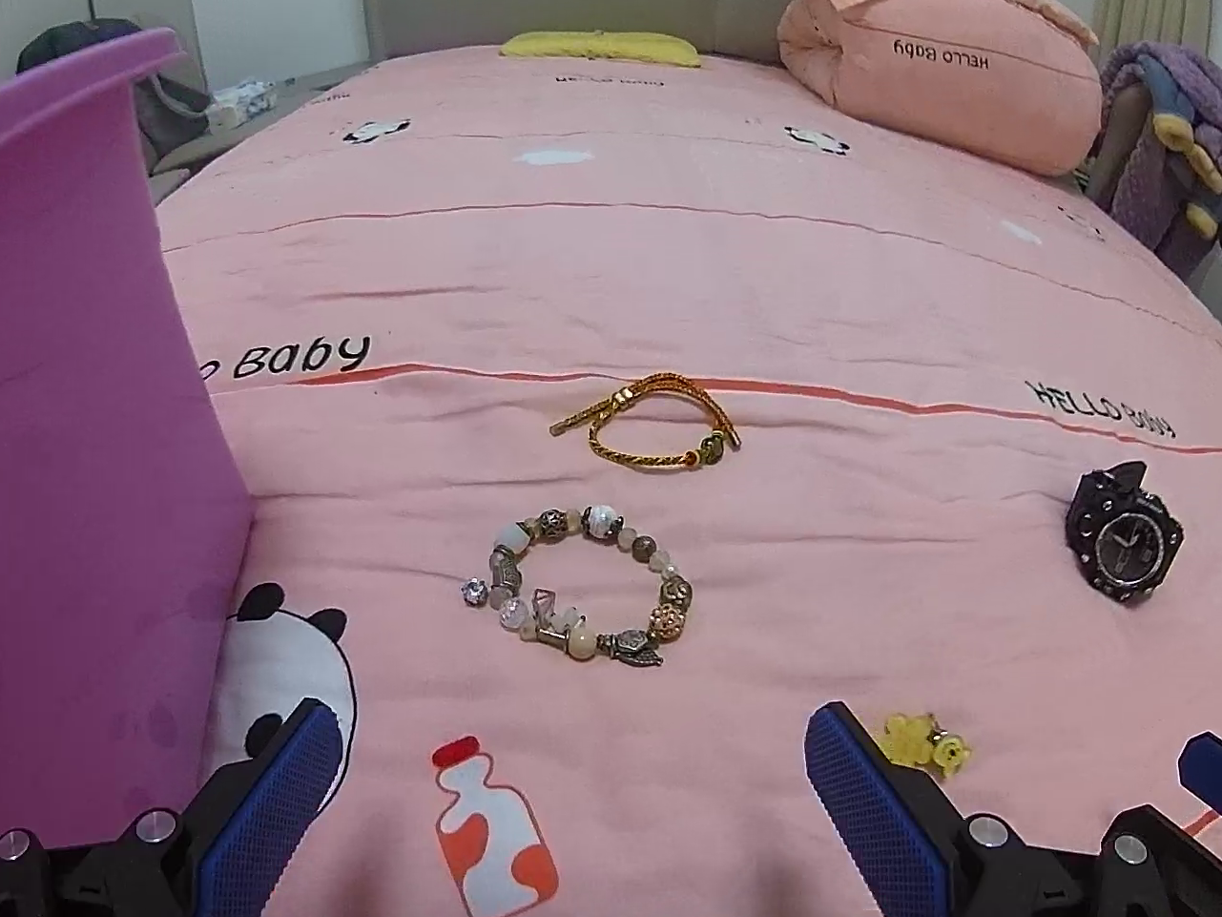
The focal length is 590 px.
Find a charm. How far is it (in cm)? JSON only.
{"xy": [633, 650], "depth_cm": 18.1}
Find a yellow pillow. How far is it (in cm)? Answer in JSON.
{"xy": [633, 47], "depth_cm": 99.9}
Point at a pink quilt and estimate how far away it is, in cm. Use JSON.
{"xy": [465, 244], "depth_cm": 35.9}
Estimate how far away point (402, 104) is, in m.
0.70
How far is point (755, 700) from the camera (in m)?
0.17
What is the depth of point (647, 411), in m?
0.25
